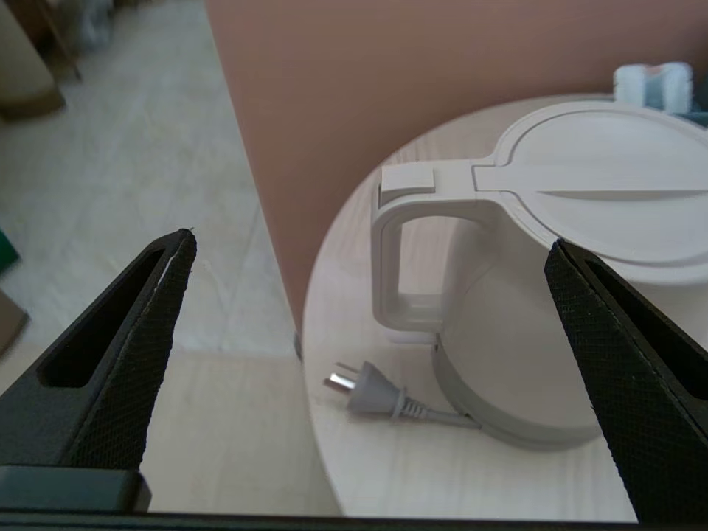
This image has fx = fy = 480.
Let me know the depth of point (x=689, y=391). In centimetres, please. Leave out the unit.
8.8

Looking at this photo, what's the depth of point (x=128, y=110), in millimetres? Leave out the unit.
1934

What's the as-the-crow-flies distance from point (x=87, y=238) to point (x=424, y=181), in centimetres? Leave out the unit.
157.0

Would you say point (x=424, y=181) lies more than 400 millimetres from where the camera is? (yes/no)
no

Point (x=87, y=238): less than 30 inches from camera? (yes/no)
no

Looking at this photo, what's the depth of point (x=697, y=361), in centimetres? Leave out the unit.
8.6

